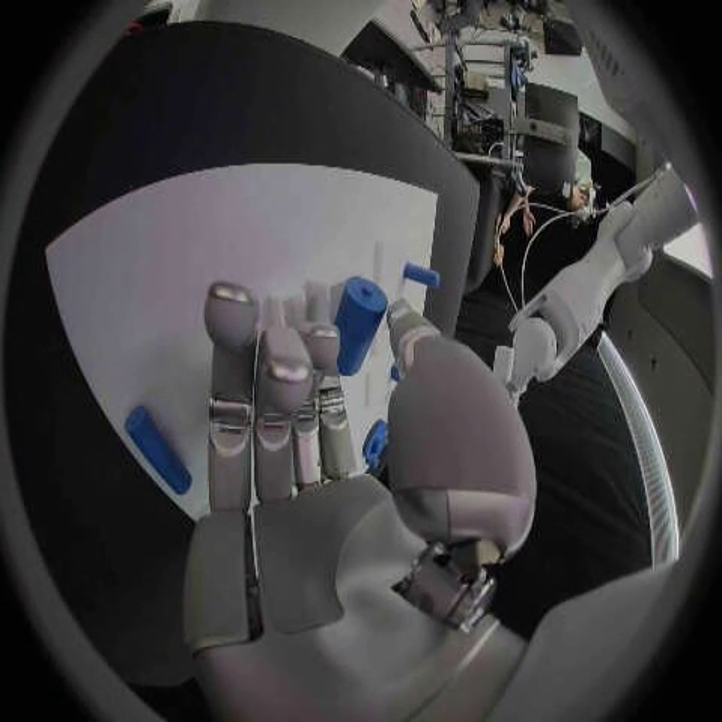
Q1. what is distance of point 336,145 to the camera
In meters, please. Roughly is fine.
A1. Roughly 0.11 meters.

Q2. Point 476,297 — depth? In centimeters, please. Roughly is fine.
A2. About 222 centimeters from the camera.

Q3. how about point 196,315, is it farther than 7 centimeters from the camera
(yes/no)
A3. Yes.

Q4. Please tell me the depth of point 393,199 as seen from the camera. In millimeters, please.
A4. Estimated at 177 millimeters.

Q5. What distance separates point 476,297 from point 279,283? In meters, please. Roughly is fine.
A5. It comes to 2.69 meters.

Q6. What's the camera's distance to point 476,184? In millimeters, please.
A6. It's 420 millimeters away.

